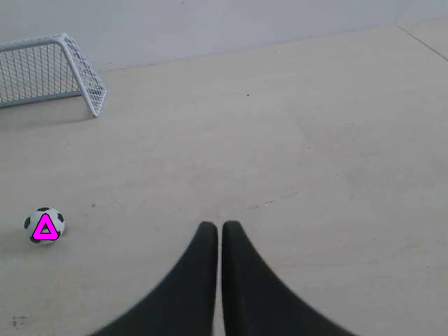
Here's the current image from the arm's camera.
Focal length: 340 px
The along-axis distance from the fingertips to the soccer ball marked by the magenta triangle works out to 7.1 inches.
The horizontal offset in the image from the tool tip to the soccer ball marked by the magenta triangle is 6.4 inches to the left.
